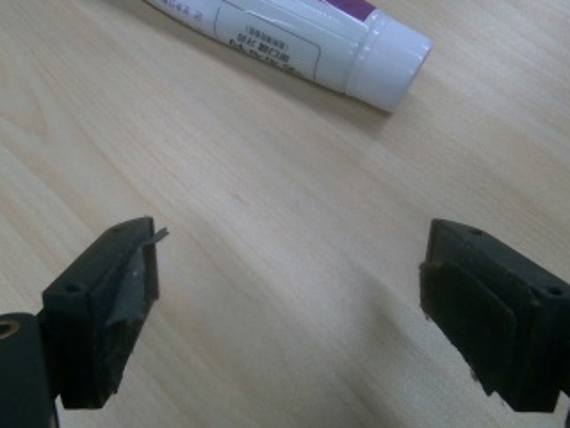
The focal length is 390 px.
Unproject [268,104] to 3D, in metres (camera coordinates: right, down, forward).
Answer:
(-0.007, -0.043, 0.150)

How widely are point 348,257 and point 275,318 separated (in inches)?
1.23

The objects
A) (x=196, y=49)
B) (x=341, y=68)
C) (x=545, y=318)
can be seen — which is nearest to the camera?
(x=545, y=318)

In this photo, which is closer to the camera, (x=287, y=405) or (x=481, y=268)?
(x=481, y=268)

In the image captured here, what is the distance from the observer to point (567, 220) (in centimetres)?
14.1

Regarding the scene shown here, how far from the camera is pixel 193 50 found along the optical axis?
158 millimetres

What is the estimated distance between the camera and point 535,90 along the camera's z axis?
0.536ft

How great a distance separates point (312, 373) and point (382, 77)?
0.327ft

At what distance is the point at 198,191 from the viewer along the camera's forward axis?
0.438 feet

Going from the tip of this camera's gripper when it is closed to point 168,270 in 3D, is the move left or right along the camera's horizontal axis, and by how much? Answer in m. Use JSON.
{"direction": "left", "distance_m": 0.037}

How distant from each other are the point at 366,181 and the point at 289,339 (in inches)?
2.42

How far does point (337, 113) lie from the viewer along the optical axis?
0.496 ft

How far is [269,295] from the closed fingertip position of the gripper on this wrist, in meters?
0.020

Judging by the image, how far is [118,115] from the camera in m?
0.143

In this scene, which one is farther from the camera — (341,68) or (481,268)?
(341,68)

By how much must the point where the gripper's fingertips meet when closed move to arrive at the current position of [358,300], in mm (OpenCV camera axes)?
(23, 19, 11)

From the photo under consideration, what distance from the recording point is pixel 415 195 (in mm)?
140

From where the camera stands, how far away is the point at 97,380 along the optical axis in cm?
6.3

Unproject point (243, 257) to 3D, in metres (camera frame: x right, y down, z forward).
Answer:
(-0.014, 0.014, 0.126)

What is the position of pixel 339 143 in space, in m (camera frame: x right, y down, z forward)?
(0.020, -0.026, 0.146)

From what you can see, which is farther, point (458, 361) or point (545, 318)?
point (458, 361)

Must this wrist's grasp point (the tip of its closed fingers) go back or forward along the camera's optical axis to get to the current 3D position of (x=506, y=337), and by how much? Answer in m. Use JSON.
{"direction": "back", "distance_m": 0.040}

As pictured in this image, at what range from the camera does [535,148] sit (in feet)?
0.499

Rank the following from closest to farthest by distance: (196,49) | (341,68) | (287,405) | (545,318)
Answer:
(545,318) → (287,405) → (341,68) → (196,49)

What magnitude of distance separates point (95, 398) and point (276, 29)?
4.96 inches
